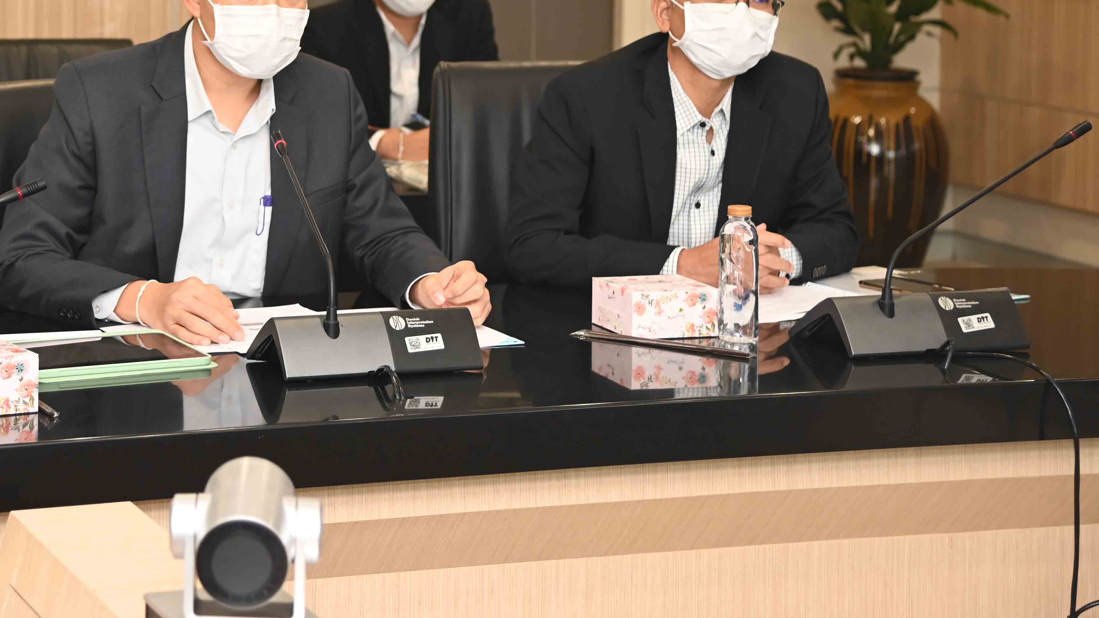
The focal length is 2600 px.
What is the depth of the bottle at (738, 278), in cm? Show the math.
Edges: (741, 205), (741, 349)
Real span ≈ 18.9 cm
Span in pixels = 349 − 205 = 144 px
Depth = focal length × real span ÷ span in pixels = 2600 × 18.9 ÷ 144 = 341.2 cm
